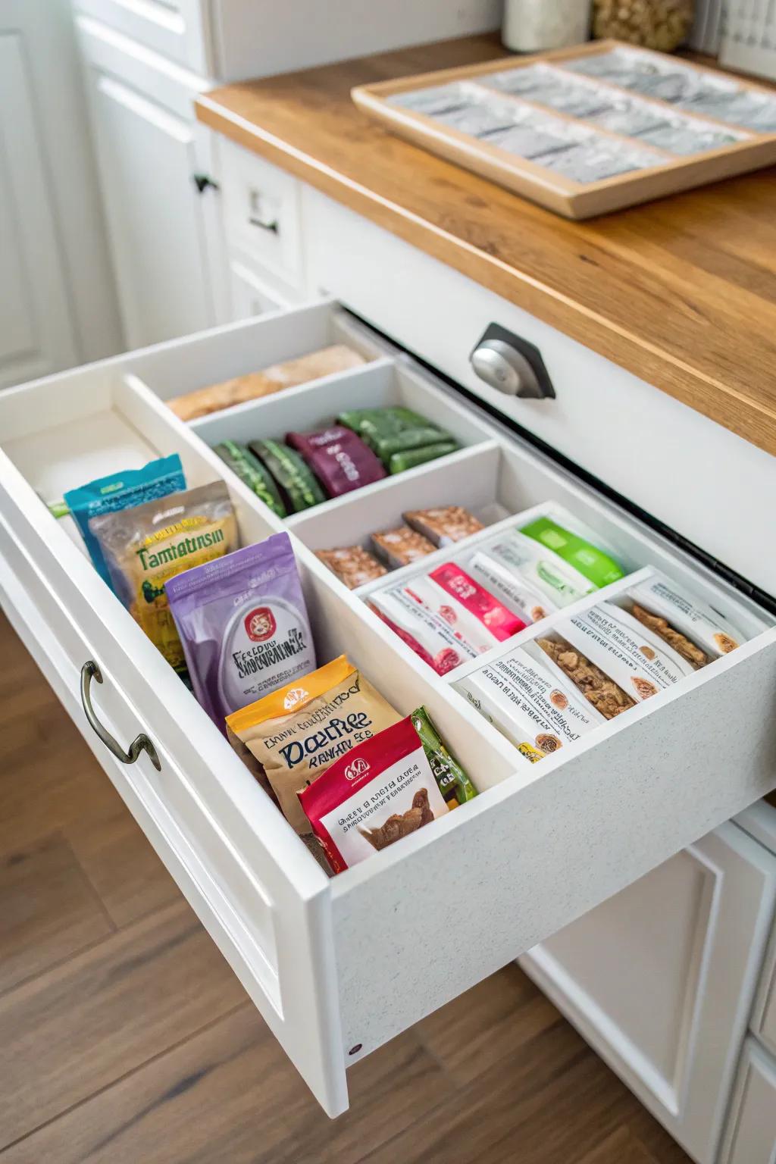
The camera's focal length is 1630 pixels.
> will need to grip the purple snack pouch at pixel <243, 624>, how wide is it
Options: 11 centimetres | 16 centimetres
11 centimetres
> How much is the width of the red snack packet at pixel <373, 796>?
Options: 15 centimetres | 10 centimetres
10 centimetres
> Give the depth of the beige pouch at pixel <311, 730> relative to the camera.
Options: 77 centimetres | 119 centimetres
119 centimetres
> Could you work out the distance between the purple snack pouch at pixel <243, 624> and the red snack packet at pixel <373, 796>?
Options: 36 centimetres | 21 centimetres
21 centimetres
